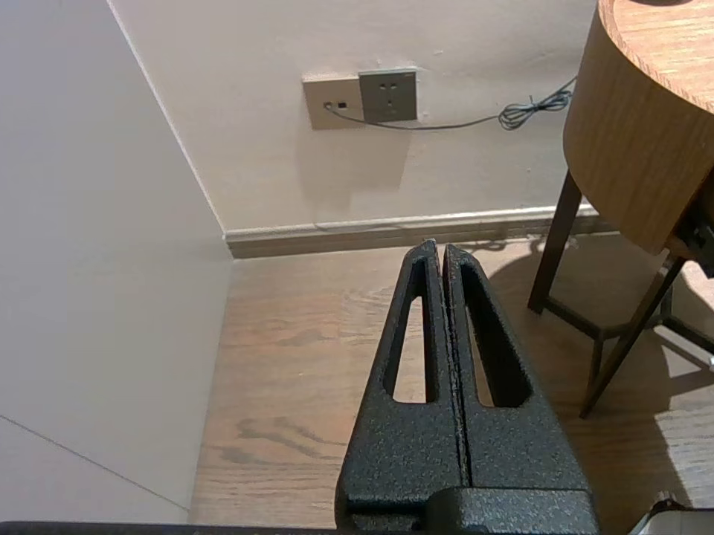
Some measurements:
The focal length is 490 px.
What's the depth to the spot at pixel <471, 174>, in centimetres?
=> 87.6 cm
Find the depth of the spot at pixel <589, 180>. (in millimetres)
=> 479 mm
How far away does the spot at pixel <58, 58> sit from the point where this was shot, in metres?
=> 0.534 m
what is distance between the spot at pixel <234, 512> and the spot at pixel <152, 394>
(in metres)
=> 0.227 m
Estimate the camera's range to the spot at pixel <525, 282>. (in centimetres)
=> 94.0 cm
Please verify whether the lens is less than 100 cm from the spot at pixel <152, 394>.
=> yep
